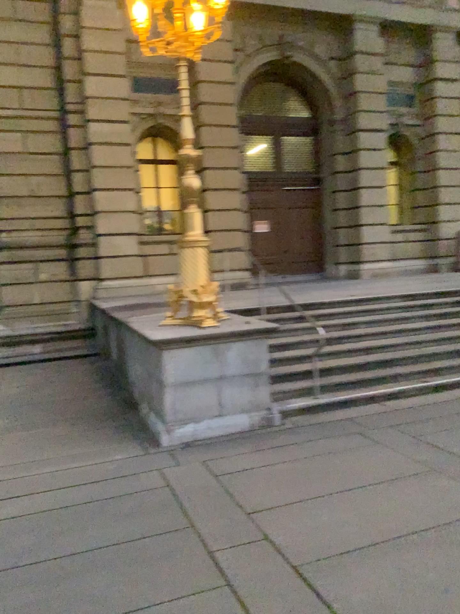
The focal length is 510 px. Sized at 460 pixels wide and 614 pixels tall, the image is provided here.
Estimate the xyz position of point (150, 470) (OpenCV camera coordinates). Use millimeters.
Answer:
(-700, 1521, 4570)

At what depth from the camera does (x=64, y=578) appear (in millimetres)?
3016

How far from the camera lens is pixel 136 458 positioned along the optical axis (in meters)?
4.86

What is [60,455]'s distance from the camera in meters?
4.97

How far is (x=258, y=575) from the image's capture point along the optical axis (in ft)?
9.69

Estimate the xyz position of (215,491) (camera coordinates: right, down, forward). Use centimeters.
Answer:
(-11, 153, 407)

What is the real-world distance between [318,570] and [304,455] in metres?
1.75

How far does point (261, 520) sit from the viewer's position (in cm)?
358

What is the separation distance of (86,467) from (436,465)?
3.07 m

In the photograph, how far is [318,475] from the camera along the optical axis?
427cm

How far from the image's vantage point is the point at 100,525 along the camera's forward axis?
3623mm

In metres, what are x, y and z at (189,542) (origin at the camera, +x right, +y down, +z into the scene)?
(-0.26, 1.59, 3.35)

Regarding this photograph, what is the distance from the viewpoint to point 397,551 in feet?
10.1

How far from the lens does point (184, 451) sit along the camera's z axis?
499 centimetres
